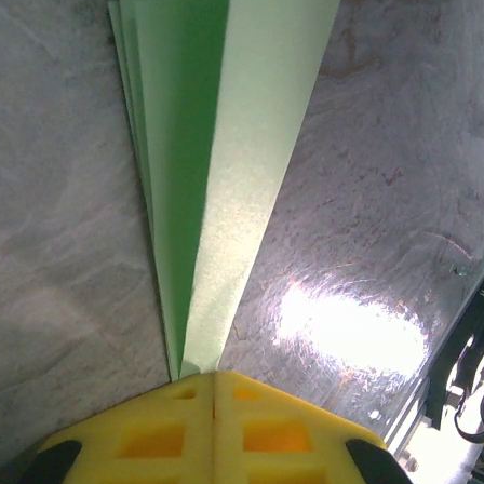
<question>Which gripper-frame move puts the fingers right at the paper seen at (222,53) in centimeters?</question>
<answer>right: 0.1 centimeters, up: 6.9 centimeters and back: 0.5 centimeters</answer>
